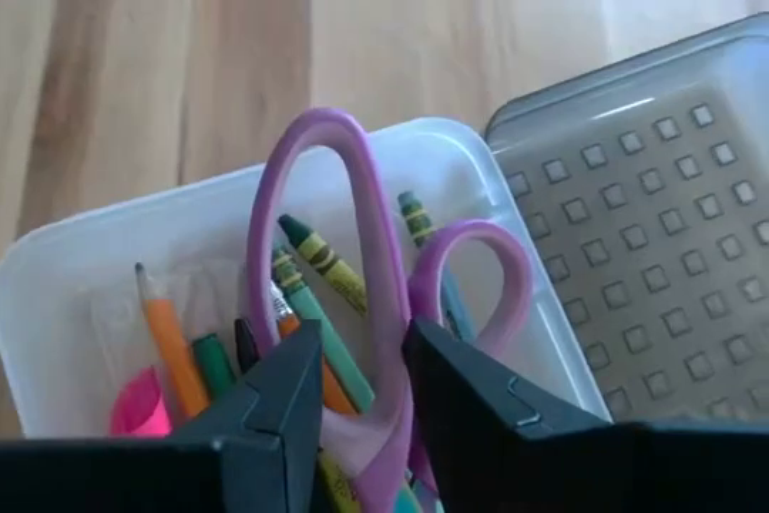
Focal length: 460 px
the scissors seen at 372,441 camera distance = 11 centimetres.
